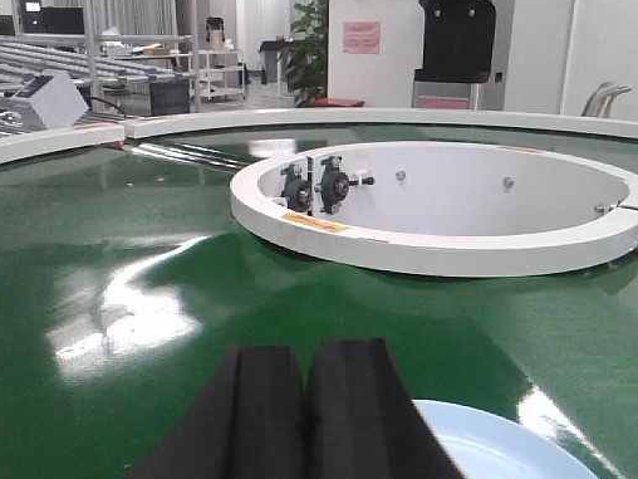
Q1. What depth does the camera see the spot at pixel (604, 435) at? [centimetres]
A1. 40.8 centimetres

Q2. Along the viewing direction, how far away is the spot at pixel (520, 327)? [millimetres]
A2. 548 millimetres

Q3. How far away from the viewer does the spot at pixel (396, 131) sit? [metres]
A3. 1.554 metres

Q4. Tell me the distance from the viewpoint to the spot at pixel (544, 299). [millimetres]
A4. 604 millimetres

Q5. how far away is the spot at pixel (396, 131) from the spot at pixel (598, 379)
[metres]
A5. 1.147 metres

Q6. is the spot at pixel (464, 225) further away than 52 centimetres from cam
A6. yes

